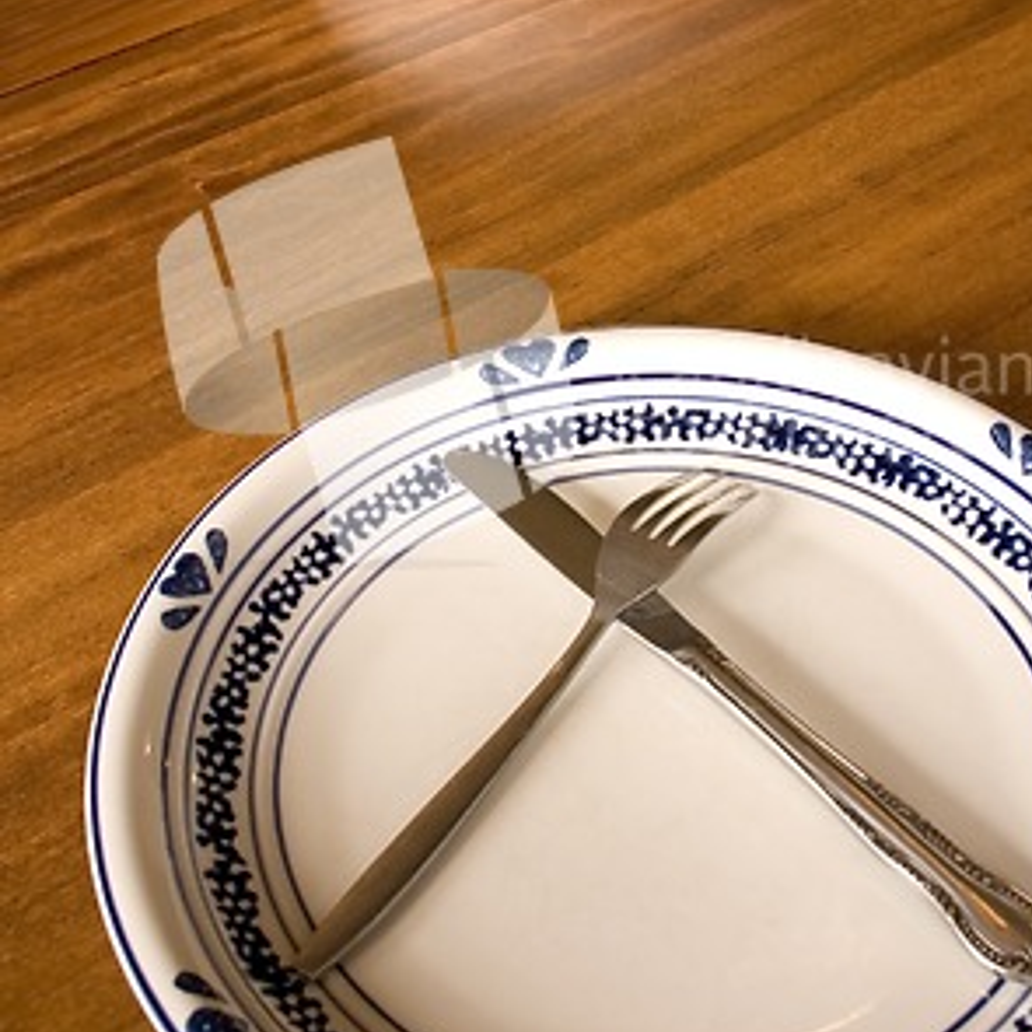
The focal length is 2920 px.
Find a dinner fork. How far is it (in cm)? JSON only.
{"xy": [617, 592], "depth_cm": 85.3}
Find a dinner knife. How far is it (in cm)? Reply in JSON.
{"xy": [816, 760], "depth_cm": 80.9}
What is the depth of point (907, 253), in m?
0.99
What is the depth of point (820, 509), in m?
0.87
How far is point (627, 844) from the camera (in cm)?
80.4
